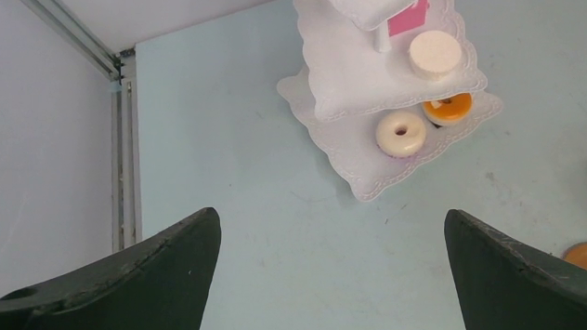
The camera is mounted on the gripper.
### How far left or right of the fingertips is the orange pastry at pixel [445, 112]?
right by 155 mm

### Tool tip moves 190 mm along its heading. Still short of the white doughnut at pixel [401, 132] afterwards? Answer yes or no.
yes

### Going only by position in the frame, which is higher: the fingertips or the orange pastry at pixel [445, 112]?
the orange pastry at pixel [445, 112]

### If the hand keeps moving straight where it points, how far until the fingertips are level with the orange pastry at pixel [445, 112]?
324 mm

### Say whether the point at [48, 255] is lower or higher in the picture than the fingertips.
lower

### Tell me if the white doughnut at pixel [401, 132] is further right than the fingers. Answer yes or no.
yes

